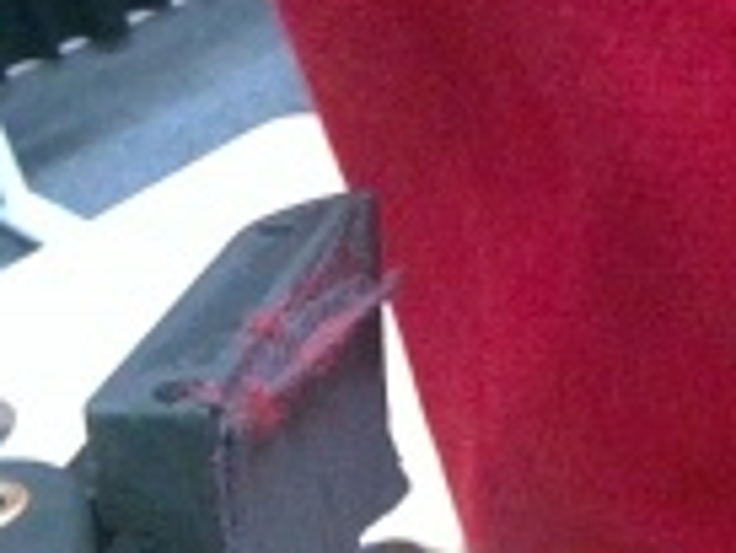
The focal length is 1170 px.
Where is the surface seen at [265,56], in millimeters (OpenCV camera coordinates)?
(-185, -422, 2312)

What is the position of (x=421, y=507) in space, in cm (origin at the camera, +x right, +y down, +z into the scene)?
(1.8, 7.5, 38.5)

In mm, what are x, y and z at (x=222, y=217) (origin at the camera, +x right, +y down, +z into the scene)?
(-64, -28, 569)

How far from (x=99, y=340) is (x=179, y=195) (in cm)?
11.2

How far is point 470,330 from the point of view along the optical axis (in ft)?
0.407

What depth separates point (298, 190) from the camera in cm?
58.0

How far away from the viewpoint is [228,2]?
2.609m

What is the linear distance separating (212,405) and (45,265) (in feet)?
1.661

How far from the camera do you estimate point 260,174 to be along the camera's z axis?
0.600m

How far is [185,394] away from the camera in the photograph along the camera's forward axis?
75 mm

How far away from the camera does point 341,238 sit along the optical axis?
0.101 m

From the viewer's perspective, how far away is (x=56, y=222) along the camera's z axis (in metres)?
1.837

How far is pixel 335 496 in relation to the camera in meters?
0.090

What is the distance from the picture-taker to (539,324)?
0.109 m
